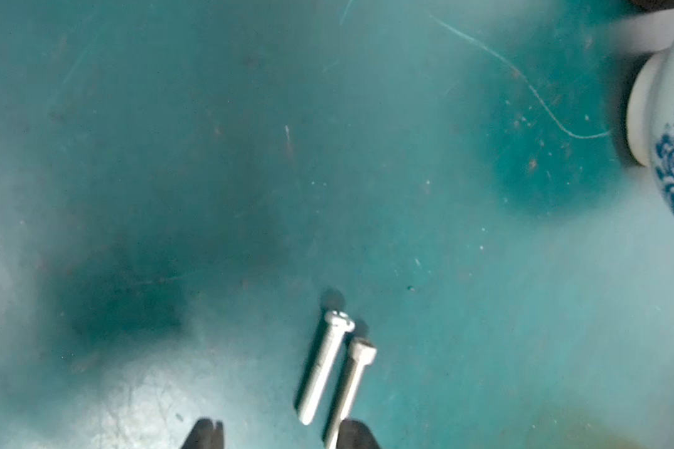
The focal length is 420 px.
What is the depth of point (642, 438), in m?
0.21
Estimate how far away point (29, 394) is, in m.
0.10
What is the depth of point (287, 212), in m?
0.12
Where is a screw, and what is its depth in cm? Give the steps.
Location: (340, 325)
Edges: (310, 422), (341, 312)
Span in pixels = sqrt((341 - 310)^2 + (422 - 312)^2) = 114 px
Actual span ≈ 3.4 cm
Distance = focal length * actual span / span in pixels = 420 * 3.4 / 114 = 12.5 cm
